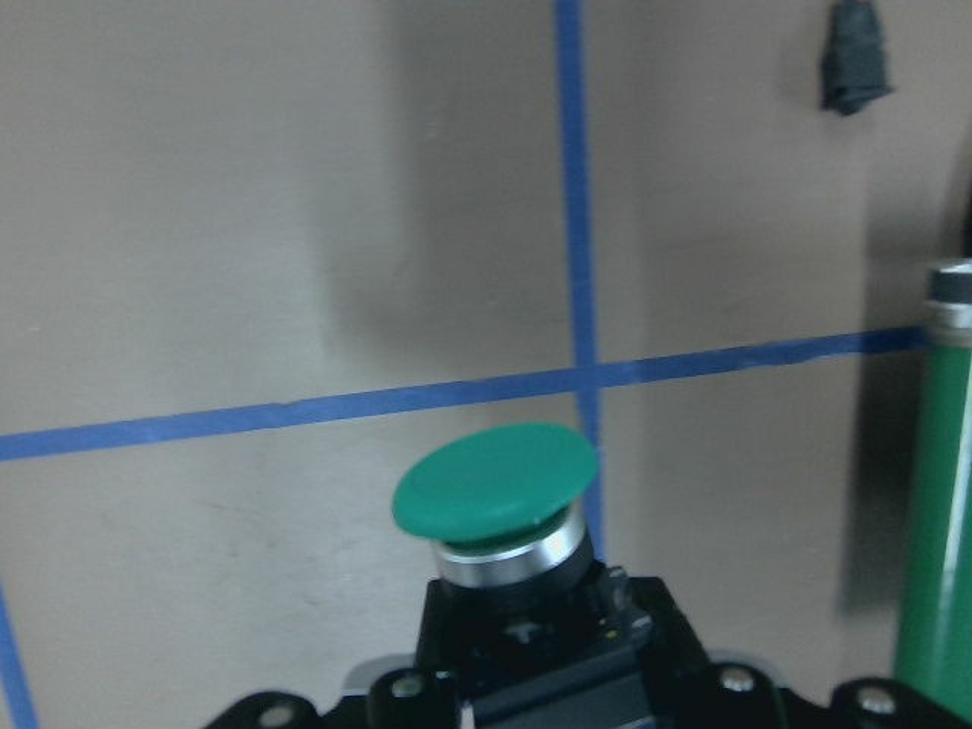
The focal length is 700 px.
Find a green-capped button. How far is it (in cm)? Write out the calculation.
Position in the image: (497, 482)
Edge pixels: (394, 517), (593, 451)
Span in the image = √((593 - 394)² + (517 - 451)²) = 210 px
Physical span ≈ 4.5 cm
Depth = focal length · physical span / span in the image = 700 · 4.5 / 210 = 15.0 cm
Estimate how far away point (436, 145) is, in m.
0.258
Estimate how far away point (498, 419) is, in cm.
28.6
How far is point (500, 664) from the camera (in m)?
0.125
